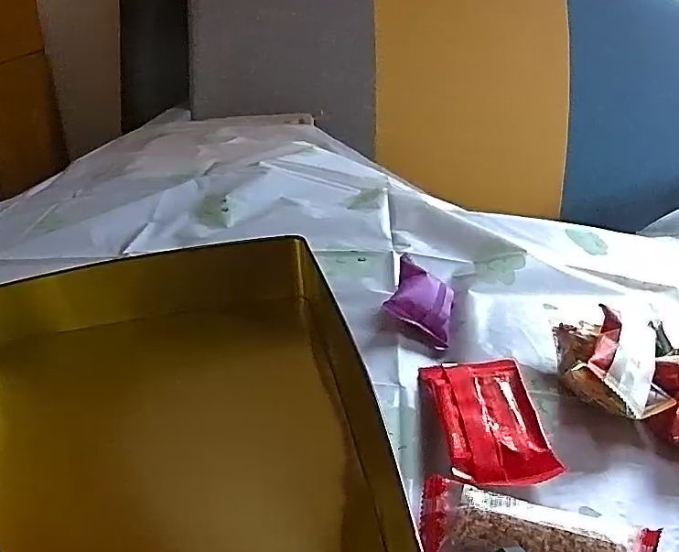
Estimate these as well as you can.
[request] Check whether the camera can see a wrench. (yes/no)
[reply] no
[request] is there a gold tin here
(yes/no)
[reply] yes
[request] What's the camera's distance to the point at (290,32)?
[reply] roughly 103.8 centimeters
